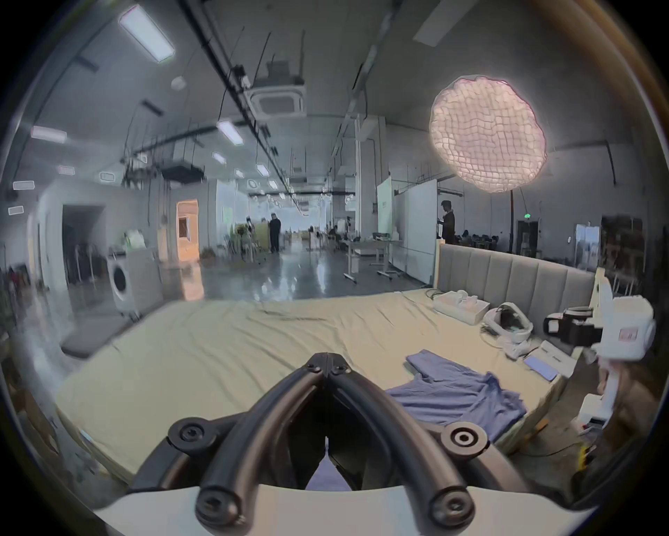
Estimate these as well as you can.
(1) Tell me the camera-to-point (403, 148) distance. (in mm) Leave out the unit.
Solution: 6323
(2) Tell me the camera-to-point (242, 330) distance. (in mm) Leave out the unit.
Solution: 798
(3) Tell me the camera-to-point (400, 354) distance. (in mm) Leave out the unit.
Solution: 649
